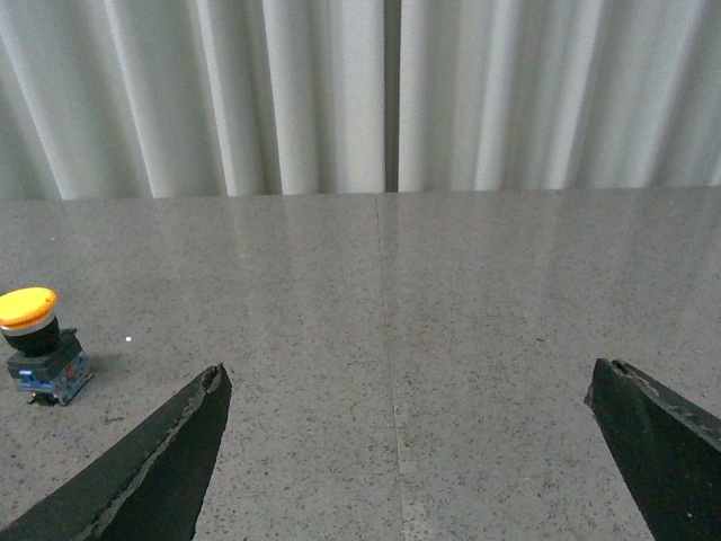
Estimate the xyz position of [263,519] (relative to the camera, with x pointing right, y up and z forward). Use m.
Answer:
(-0.052, -0.129, 0.237)

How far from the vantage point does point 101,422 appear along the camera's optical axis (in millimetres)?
295

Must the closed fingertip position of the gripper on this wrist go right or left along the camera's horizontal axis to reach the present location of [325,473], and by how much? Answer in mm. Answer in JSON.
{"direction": "left", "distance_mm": 29}

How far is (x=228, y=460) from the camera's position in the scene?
0.269 m

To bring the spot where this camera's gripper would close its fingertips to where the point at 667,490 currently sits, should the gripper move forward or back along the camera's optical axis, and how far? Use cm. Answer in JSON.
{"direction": "back", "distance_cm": 2.2}

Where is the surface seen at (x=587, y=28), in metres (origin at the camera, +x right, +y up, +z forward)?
(0.296, 0.323, 0.580)

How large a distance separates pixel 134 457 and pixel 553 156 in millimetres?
717

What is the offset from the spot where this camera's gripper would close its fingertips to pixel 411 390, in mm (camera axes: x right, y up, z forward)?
(28, -58, 216)

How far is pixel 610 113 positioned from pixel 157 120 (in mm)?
656

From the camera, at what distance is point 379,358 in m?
0.346

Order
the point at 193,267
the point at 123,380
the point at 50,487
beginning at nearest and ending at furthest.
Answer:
the point at 50,487, the point at 123,380, the point at 193,267

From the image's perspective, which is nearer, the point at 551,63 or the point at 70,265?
the point at 70,265

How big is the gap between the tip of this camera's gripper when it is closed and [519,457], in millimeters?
207

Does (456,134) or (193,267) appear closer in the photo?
(193,267)

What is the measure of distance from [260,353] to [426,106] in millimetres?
438

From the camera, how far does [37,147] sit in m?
0.659

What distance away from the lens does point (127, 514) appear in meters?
0.064

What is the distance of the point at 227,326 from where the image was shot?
0.385 m

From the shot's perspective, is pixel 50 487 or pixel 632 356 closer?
pixel 50 487

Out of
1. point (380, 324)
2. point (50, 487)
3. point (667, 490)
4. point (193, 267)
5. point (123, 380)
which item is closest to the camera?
point (667, 490)

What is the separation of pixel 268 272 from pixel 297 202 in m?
0.199

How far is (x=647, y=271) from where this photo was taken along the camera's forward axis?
45.8 centimetres

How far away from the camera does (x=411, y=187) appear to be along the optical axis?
0.682 metres

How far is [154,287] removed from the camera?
0.440 metres

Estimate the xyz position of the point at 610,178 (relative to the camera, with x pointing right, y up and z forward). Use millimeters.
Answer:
(390, 152, 697)

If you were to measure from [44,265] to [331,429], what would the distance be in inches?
15.67

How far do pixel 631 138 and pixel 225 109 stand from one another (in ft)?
1.946
